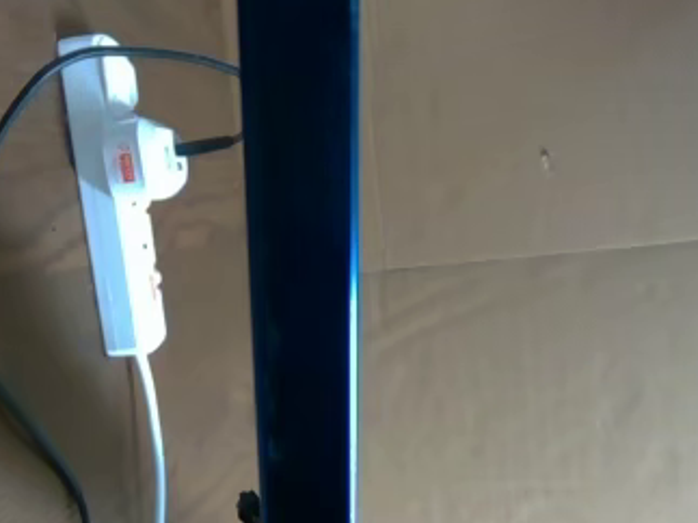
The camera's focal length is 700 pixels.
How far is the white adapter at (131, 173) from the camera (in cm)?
46.6
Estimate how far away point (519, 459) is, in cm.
89.7
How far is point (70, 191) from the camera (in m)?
0.440
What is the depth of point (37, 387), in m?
0.387
